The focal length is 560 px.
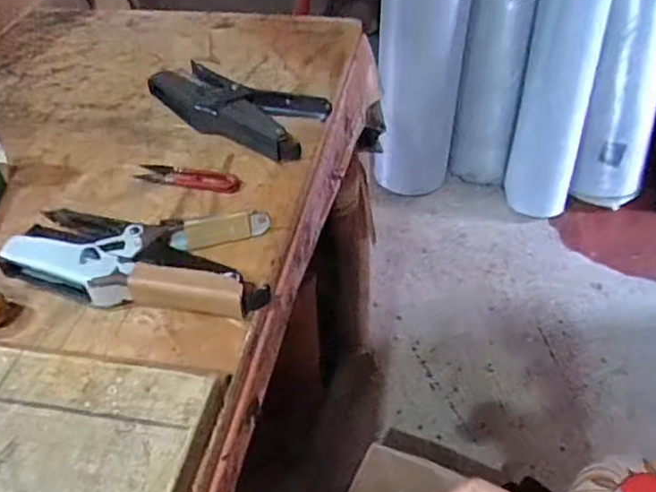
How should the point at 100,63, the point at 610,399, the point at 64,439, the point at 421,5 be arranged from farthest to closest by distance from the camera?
the point at 421,5
the point at 610,399
the point at 100,63
the point at 64,439

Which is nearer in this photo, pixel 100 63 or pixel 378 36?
pixel 100 63

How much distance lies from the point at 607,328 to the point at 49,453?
4.297 feet

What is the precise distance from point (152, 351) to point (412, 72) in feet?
4.526

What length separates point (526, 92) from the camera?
60.06 inches

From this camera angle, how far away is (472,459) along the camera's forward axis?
1115mm

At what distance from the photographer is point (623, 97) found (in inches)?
59.80

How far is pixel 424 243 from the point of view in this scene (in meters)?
1.557

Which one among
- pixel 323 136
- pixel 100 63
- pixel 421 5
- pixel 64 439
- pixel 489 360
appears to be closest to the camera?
pixel 64 439

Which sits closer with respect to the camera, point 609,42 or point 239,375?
point 239,375

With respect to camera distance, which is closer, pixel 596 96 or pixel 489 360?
pixel 489 360

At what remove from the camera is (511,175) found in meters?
1.686

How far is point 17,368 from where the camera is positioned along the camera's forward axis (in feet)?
1.113

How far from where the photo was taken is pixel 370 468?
88.2 cm

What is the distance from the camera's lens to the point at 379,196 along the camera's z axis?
170.1 cm

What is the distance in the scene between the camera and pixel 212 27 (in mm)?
743

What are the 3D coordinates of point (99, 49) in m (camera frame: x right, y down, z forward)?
(-0.288, -0.248, 0.713)

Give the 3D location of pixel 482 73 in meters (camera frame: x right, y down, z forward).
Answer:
(0.425, -0.471, 1.540)

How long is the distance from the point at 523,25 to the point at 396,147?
1.573 ft

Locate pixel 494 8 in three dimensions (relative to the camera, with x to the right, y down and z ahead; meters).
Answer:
(0.425, -0.605, 1.433)

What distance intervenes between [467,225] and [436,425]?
654 millimetres

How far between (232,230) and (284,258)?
0.150ft

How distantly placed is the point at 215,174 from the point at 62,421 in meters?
0.254
